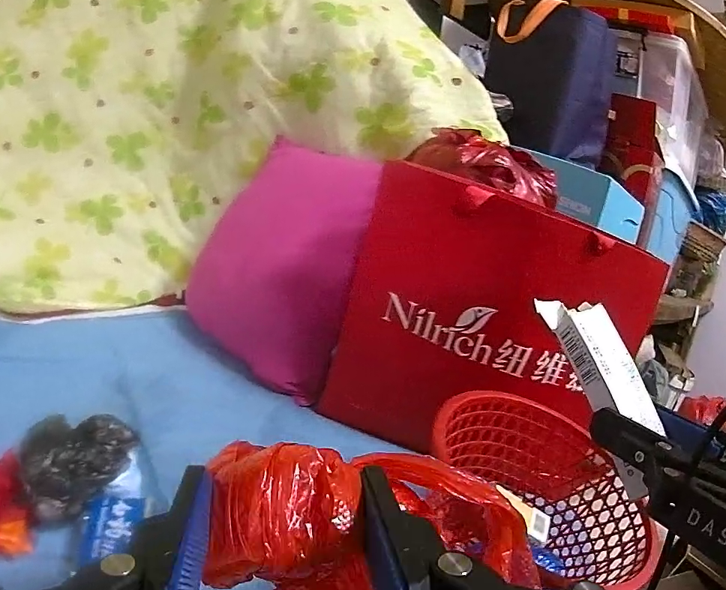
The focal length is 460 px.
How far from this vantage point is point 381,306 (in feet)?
1.680

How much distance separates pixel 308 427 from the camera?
0.546m

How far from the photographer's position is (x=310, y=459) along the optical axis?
11.4cm

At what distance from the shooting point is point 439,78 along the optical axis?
795mm

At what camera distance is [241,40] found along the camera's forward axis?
31.91 inches

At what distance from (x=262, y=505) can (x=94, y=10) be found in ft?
3.729

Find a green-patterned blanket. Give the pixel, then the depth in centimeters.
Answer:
(115, 100), 87.2 centimeters

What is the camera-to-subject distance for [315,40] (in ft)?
2.571

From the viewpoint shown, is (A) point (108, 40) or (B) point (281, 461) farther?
(A) point (108, 40)

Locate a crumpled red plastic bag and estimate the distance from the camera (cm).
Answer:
(280, 524), 9.9 cm

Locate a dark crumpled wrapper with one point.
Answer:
[75, 457]

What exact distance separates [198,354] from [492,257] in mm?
454

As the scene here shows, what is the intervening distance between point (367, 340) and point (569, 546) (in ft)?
1.072

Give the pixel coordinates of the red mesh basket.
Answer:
[542, 483]

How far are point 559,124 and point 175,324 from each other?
2.650 feet

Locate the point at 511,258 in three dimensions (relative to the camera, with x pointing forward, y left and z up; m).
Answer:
(0.435, -0.146, 0.038)

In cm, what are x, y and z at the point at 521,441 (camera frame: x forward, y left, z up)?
(45.6, -17.5, -14.9)

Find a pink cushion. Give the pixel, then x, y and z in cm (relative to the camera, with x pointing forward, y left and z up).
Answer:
[280, 280], at (60.7, 10.9, 2.0)

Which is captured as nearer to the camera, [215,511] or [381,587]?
[381,587]

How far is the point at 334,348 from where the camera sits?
1.934 feet

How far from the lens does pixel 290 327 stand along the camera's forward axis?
0.599 meters

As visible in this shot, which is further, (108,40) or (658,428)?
(108,40)
